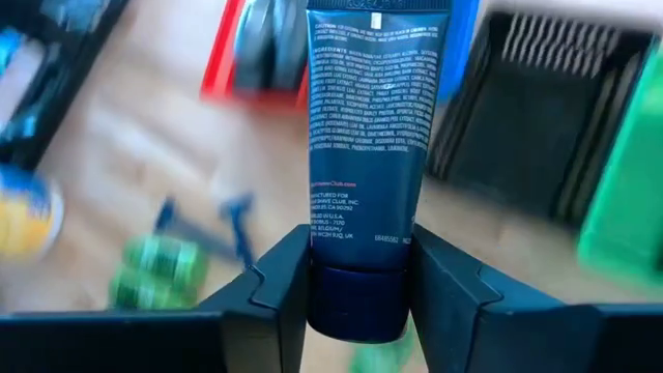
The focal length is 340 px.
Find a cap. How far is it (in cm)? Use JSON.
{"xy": [357, 299], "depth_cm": 8.7}
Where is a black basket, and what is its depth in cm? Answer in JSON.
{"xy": [521, 148], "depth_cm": 28.2}
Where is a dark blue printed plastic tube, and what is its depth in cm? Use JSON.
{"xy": [376, 37], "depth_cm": 8.1}
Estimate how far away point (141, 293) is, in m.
0.343
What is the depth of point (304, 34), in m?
0.294
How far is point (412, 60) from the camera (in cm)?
8.1
